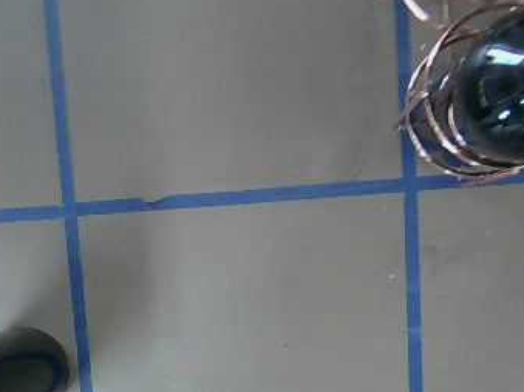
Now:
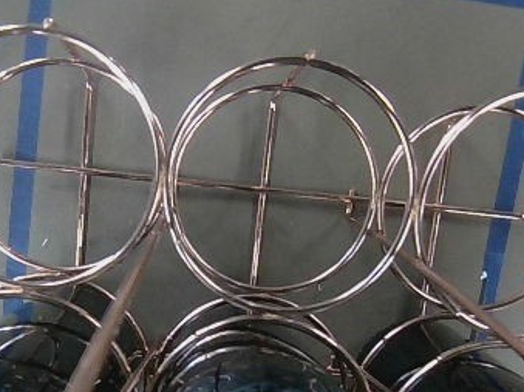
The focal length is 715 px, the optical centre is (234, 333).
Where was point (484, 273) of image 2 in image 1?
out of view
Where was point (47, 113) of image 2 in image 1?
out of view
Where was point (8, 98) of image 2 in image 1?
out of view
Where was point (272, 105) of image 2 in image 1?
out of view
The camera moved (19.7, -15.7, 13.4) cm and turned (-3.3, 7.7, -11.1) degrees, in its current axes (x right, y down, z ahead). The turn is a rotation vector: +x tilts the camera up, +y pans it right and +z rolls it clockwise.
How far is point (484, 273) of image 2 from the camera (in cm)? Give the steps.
In image 1: out of view, so can't triangulate
Depth ≈ 36.6 cm
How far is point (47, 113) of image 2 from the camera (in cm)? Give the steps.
In image 1: out of view, so can't triangulate
Depth ≈ 34.5 cm
